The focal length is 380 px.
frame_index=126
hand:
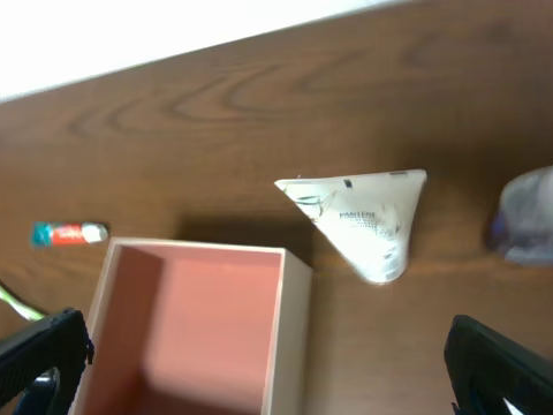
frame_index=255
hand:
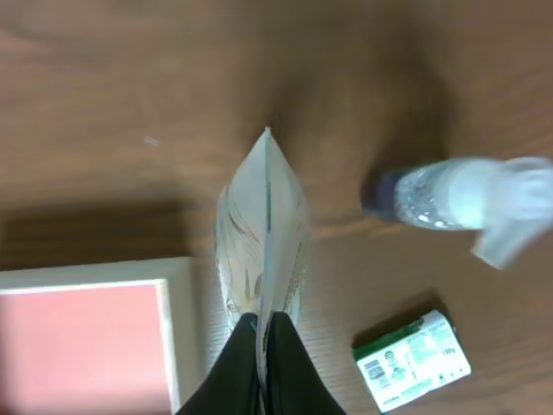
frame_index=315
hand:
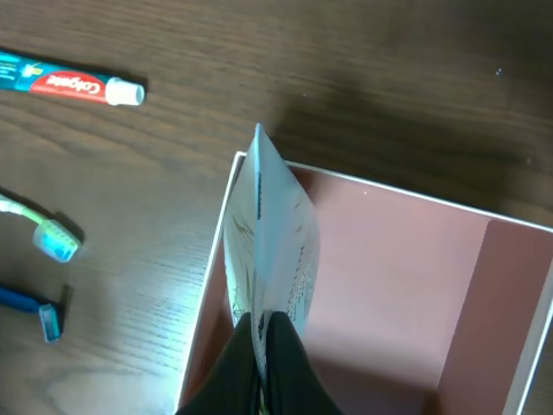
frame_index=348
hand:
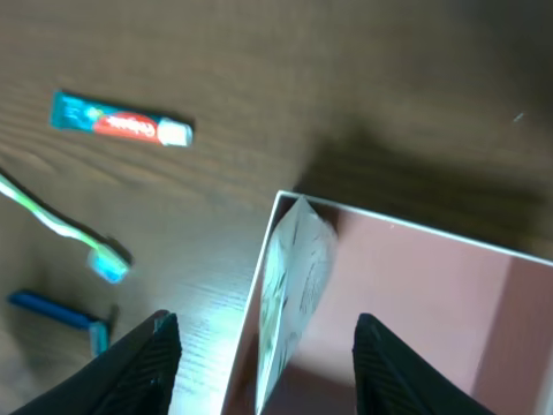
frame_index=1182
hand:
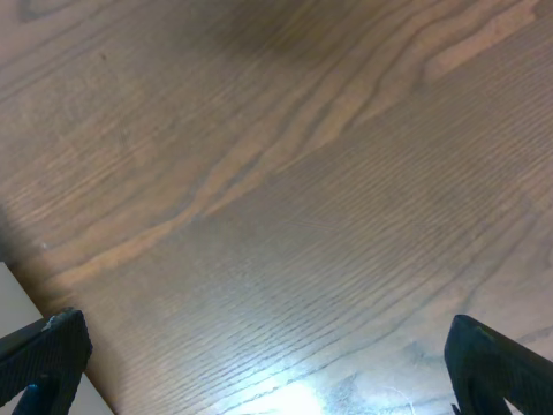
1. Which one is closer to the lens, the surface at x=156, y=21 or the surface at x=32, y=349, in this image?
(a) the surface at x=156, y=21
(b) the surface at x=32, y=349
(b) the surface at x=32, y=349
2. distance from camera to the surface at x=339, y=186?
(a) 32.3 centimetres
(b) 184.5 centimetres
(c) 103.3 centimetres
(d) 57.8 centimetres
(a) 32.3 centimetres
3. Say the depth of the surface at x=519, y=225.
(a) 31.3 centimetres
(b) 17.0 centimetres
(a) 31.3 centimetres
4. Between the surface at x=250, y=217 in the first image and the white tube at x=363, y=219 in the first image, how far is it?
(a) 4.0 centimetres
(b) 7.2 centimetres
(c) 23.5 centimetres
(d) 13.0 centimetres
(c) 23.5 centimetres
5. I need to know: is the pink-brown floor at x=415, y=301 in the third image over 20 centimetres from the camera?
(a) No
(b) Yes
(b) Yes
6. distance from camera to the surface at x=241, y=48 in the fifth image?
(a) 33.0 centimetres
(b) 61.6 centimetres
(a) 33.0 centimetres
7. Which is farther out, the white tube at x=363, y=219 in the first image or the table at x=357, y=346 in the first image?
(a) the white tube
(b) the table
(b) the table
